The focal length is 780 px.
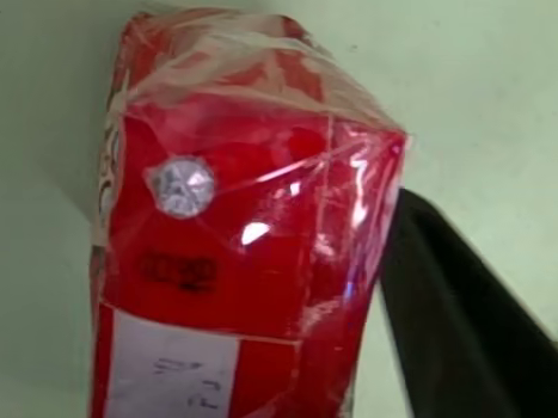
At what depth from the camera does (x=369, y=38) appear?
165 millimetres

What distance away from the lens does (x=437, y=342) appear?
106 millimetres

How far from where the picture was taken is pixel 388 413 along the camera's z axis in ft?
0.654

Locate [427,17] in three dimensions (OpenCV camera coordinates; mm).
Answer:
(28, -38, 167)

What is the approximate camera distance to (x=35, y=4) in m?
0.146

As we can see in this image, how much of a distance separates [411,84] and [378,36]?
0.013 meters

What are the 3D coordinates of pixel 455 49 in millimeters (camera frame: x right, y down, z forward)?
(34, -32, 171)

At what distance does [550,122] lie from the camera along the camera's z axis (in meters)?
0.182

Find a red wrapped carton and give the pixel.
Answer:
(235, 274)

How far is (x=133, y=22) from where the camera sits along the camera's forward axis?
0.485 ft

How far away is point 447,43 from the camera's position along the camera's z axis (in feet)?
0.557

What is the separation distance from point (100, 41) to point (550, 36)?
92 millimetres

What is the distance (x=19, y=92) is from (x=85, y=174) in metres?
0.022

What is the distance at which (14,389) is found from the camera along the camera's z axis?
0.569 feet

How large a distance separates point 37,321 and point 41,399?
0.069 ft
